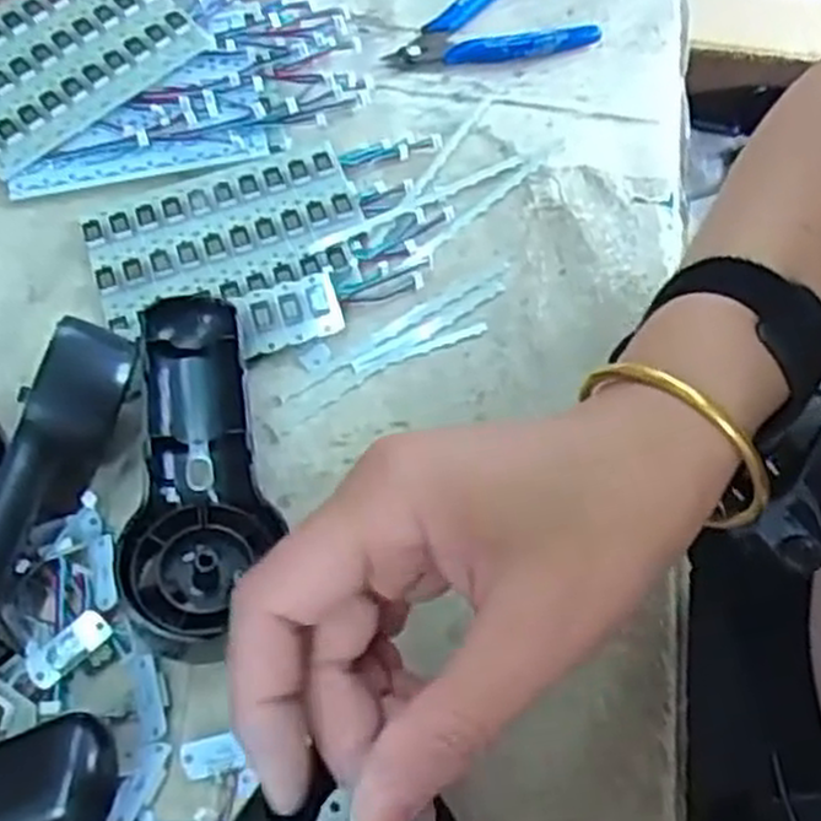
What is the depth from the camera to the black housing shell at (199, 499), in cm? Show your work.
Edge pixels: (227, 302), (187, 662)
Physical span across the line of sight ≈ 14.3 cm
Span in the image = √((227 − 187)² + (662 − 302)²) = 362 px
Focal length ≈ 970 px
Distance = focal length × physical span / span in the image = 970 × 14.3 / 362 = 38.3 cm
